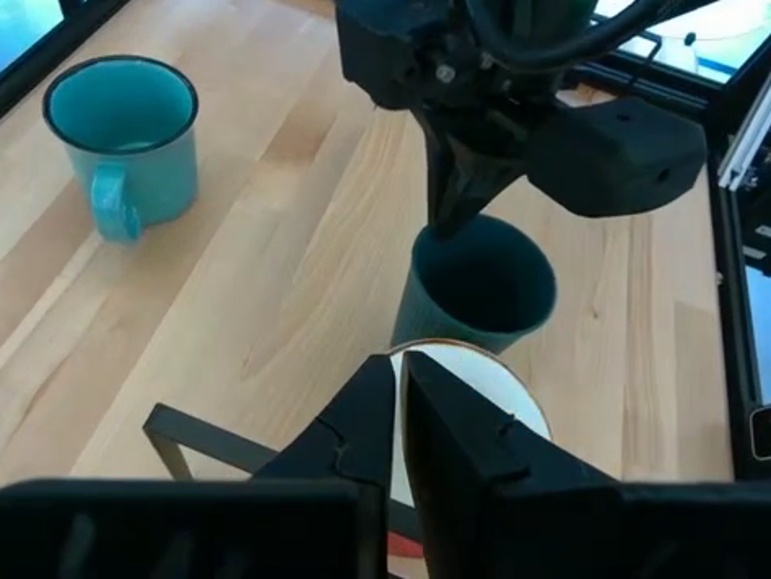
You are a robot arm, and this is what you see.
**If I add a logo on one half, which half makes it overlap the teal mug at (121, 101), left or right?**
left

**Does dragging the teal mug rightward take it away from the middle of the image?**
no

